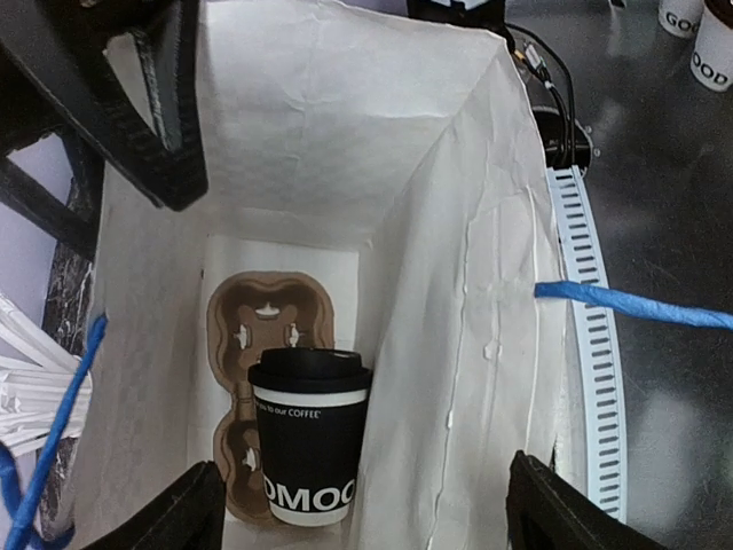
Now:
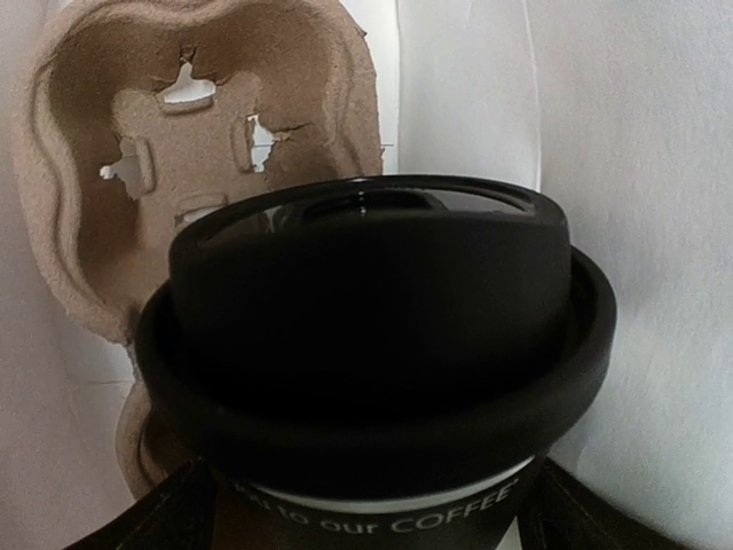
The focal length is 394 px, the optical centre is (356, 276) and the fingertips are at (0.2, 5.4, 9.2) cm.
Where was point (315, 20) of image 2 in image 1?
[314, 293]
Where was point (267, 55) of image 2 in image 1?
[300, 301]
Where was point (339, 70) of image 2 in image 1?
[320, 313]
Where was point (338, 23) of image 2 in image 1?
[321, 296]
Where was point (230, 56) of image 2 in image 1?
[286, 300]
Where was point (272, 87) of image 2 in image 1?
[300, 313]
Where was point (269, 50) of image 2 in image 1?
[300, 300]
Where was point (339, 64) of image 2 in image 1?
[320, 311]
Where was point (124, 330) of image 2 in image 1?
[233, 388]
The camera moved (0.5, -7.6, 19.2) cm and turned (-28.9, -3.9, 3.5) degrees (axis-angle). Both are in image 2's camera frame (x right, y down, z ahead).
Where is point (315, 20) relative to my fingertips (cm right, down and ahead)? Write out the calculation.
In image 1: (314, 293)
Lens distortion: too large to triangulate
Depth by eye ~ 9.5 cm
Right of the camera ~ -1.2 cm
Down from the camera ~ -7.3 cm
From the fingertips = (right, down, depth) - fingertips = (-1.2, -7.3, 9.5) - (0.2, 5.4, 9.2) = (-1.4, -12.7, 0.3) cm
Is that point where the fingertips would close? no
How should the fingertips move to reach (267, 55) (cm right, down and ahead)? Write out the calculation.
In image 1: (300, 301)
Lens distortion: too large to triangulate
Depth by eye ~ 11.0 cm
Right of the camera ~ -2.9 cm
Down from the camera ~ -7.1 cm
From the fingertips = (right, down, depth) - fingertips = (-2.9, -7.1, 11.0) - (0.2, 5.4, 9.2) = (-3.1, -12.5, 1.8) cm
Is that point where the fingertips would close? no
